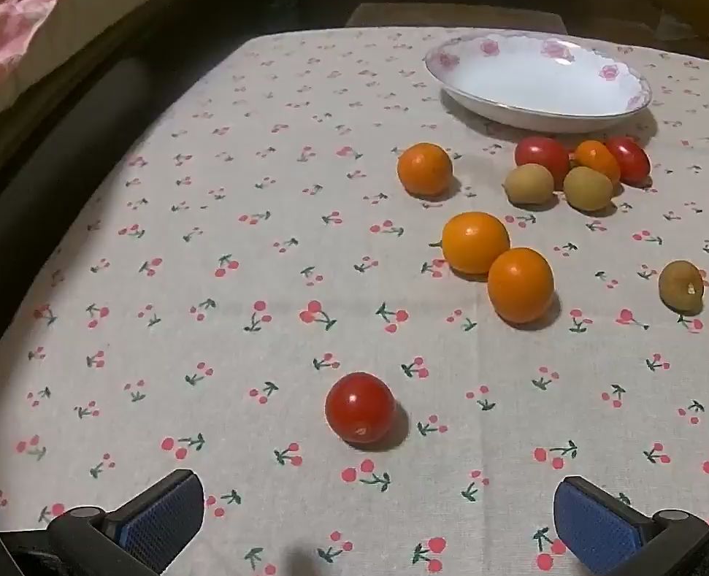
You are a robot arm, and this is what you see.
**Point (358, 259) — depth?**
0.305 metres.

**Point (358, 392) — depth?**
0.215 metres.

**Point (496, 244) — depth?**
0.274 metres.

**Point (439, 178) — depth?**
0.332 metres.

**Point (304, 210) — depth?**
0.339 metres.

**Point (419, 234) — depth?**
0.317 metres.

